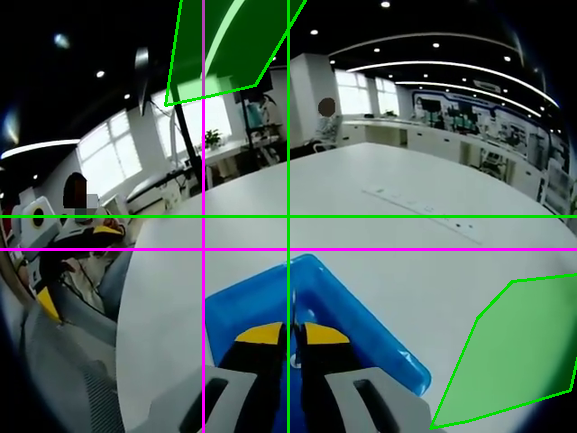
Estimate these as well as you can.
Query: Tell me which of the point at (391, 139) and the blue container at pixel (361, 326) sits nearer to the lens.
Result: the blue container at pixel (361, 326)
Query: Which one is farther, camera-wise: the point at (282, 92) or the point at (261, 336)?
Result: the point at (282, 92)
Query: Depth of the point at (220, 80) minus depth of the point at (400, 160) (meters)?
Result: 2.37 meters
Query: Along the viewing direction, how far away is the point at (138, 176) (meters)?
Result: 2.96 meters
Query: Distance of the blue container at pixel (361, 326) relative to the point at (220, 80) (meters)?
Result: 4.71 meters
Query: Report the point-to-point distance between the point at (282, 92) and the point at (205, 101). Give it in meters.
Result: 1.79 meters
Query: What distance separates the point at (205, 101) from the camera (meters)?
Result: 3.07 meters
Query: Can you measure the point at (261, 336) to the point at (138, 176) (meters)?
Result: 4.49 meters
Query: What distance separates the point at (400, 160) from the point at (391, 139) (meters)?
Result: 2.99 meters
